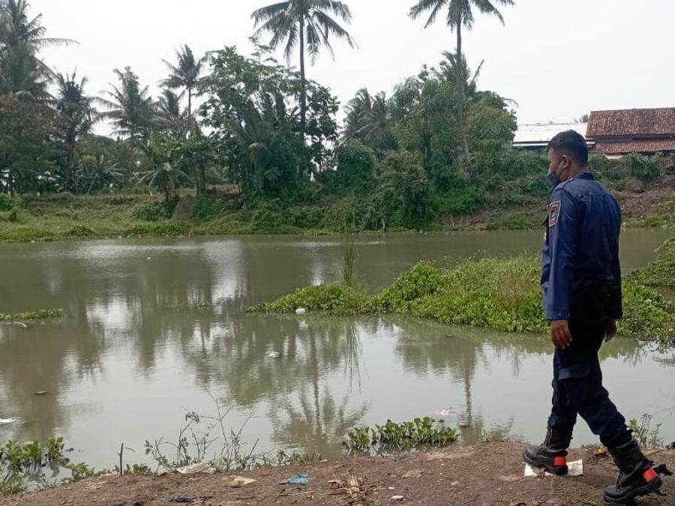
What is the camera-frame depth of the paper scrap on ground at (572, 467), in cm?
338.1
